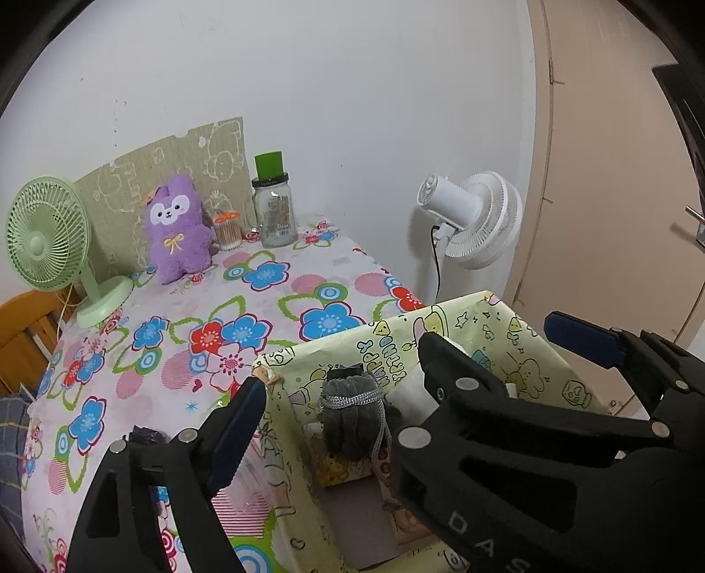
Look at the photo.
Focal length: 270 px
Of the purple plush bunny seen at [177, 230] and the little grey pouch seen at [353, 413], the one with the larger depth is the purple plush bunny.
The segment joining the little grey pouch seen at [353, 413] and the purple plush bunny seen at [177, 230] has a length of 0.48m.
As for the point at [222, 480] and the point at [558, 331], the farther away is the point at [558, 331].
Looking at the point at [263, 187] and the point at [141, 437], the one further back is the point at [263, 187].
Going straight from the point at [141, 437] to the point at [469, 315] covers 0.31m.
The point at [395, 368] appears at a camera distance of 0.21m.
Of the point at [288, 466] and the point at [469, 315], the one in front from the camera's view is the point at [288, 466].
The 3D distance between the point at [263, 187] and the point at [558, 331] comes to 0.48m.
